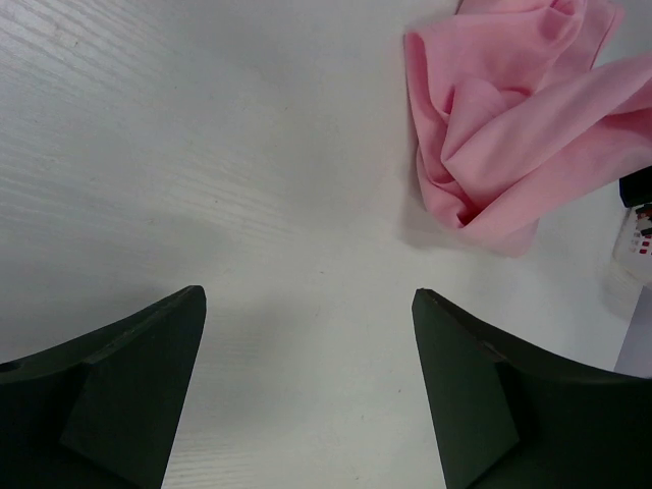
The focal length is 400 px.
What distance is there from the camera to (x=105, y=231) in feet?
0.53

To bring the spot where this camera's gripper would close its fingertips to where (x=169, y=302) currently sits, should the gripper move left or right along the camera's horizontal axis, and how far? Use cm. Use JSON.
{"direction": "left", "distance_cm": 4.2}

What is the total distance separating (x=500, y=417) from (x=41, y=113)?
16.9 cm

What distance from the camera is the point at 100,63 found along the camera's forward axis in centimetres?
14.7

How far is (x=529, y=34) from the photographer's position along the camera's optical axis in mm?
250

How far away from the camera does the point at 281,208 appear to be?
20.9 cm

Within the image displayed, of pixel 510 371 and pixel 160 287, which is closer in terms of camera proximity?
pixel 510 371

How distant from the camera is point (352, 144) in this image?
229 millimetres

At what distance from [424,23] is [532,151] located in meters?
0.10

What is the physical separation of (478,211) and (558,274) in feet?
0.83

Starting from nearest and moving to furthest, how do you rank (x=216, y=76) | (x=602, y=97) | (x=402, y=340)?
(x=216, y=76), (x=602, y=97), (x=402, y=340)

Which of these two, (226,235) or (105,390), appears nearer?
(105,390)

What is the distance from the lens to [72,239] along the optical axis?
0.15 m

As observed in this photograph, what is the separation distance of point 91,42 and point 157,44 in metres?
0.02

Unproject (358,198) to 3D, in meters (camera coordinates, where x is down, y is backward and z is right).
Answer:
(-0.032, -0.240, 0.022)

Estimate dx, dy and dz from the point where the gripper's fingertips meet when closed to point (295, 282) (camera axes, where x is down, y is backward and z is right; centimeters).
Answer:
(0.1, -7.6, -0.9)

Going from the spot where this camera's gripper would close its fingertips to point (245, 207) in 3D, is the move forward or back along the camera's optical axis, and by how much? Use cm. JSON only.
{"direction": "forward", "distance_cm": 4.7}

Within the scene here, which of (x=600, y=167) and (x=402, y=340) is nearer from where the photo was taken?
(x=600, y=167)

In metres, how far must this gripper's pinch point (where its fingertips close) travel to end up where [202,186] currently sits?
0.07

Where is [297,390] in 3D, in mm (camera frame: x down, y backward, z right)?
(86, -245, -15)

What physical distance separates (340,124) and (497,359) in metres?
0.17

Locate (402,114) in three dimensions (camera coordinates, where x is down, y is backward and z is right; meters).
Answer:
(-0.085, -0.247, 0.051)

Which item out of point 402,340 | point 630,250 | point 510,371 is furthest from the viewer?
point 630,250

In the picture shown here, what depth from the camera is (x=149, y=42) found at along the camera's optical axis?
0.509ft

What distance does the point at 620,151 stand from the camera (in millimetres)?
228

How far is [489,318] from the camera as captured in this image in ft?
1.22
